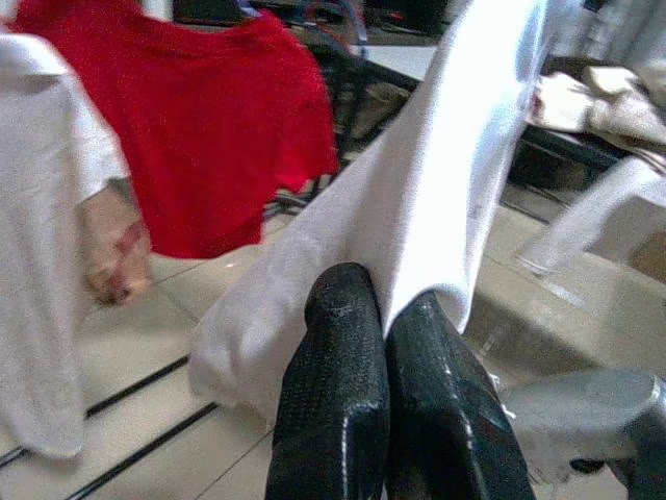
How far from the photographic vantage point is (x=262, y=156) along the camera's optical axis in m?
0.61

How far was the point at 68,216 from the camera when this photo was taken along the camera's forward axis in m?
0.43

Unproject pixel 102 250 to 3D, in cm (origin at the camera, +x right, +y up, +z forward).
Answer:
(-25.0, -0.1, 44.5)

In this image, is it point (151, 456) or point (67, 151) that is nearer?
point (67, 151)

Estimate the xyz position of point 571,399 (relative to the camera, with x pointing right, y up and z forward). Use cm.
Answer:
(22.2, -14.1, 39.5)

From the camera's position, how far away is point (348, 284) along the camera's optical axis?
72 mm

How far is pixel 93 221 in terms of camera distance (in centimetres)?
43.1

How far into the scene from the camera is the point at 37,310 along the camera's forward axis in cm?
50.6

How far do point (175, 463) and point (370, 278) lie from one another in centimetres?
88.0

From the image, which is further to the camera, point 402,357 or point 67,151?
point 67,151

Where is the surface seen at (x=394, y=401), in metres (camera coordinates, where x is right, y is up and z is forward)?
(0.008, -0.022, 0.061)

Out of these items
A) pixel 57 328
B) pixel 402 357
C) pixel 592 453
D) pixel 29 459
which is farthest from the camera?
pixel 29 459

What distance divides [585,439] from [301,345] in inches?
16.11

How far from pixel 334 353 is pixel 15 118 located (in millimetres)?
454

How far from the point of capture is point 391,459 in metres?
0.06

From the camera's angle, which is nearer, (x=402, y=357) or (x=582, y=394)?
(x=402, y=357)

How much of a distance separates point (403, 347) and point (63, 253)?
499 millimetres

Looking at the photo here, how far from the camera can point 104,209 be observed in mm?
427

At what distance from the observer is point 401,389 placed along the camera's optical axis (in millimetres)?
62

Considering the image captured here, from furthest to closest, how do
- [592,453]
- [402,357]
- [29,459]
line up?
1. [29,459]
2. [592,453]
3. [402,357]

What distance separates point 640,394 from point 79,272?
0.57 meters

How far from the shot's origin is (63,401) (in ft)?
2.02

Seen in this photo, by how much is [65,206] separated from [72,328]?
0.596 ft
